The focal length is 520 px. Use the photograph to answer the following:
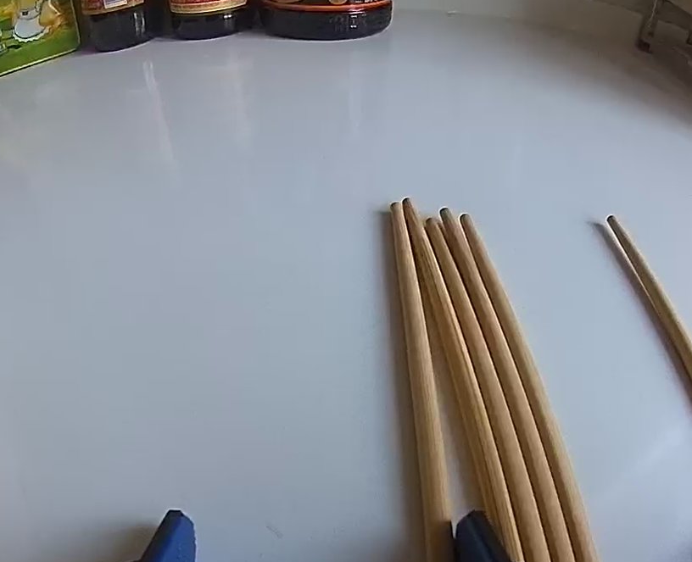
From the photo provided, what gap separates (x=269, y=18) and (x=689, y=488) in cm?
38.0

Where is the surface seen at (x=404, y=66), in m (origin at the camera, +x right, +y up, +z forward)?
(0.039, 0.142, 0.319)

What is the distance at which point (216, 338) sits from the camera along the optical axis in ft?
0.52

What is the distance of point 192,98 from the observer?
28.1 cm

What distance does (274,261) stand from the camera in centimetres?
18.3

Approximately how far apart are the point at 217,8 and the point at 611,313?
1.094ft

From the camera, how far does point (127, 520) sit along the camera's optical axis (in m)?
0.12

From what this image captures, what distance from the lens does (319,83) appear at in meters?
0.29

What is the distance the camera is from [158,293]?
17.1 centimetres

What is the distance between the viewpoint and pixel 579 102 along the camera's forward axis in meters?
0.31

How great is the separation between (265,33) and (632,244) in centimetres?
30.1

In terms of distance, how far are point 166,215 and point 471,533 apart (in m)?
0.16

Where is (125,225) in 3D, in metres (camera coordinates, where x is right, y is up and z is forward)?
(-0.088, 0.026, 0.198)

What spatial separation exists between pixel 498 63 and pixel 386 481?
0.32 meters

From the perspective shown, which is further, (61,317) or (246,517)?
(61,317)

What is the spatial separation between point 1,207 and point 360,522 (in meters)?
0.22

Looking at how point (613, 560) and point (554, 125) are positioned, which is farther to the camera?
point (554, 125)

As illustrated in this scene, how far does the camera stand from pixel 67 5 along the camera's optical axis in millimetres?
348

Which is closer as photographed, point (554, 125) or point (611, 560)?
point (611, 560)

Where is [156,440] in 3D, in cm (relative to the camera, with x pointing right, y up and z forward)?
(-5.3, -4.3, 13.2)

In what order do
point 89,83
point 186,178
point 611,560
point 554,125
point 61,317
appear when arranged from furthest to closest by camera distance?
point 89,83
point 554,125
point 186,178
point 61,317
point 611,560

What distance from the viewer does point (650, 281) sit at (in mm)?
183

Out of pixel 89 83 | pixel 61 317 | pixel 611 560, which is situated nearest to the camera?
pixel 611 560
